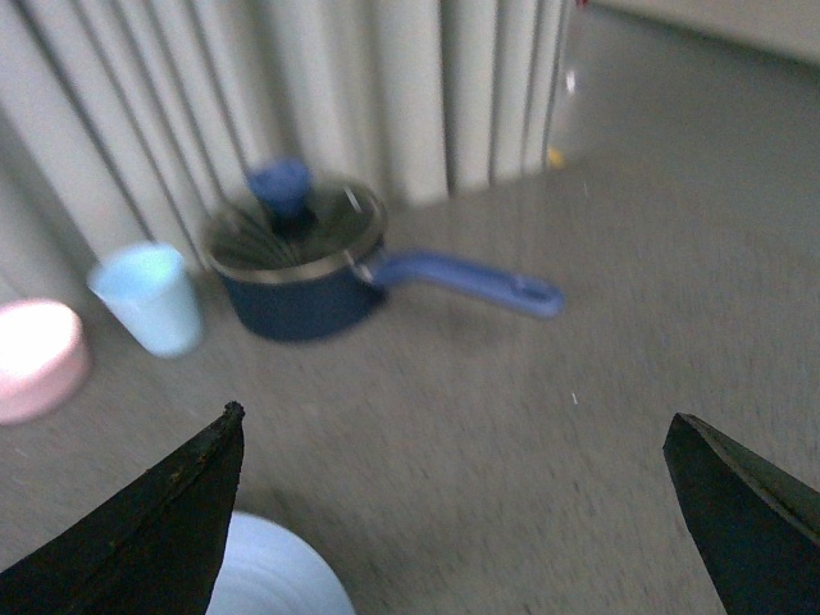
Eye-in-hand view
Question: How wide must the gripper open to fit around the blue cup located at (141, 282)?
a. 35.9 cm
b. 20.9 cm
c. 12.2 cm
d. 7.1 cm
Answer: d

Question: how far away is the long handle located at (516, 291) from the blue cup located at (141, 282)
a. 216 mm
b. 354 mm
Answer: b

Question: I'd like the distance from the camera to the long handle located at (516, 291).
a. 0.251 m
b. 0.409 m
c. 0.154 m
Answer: b

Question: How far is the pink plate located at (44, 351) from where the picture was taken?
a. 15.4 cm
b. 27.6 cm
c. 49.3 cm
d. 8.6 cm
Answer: c

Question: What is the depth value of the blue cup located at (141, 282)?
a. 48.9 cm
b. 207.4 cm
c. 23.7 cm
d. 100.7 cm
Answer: a

